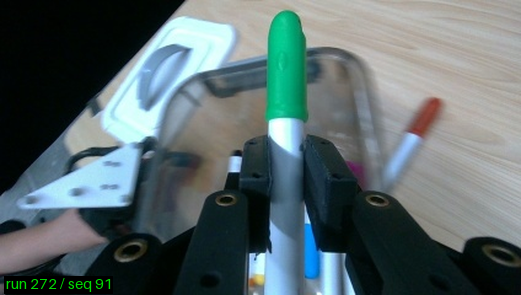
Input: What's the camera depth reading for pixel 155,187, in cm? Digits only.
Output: 21
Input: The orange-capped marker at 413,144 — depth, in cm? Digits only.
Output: 25
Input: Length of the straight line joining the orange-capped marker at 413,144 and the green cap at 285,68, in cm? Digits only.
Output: 20
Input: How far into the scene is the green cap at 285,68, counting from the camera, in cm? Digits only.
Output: 11
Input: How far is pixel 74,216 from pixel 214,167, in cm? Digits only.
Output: 16
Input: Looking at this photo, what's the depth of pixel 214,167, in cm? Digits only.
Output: 34
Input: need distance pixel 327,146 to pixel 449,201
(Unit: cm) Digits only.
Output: 21
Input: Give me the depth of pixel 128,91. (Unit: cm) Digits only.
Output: 46
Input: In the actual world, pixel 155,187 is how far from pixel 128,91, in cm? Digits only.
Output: 32
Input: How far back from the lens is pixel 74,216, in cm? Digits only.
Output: 29
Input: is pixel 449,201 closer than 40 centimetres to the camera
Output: yes
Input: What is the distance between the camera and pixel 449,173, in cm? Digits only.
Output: 25
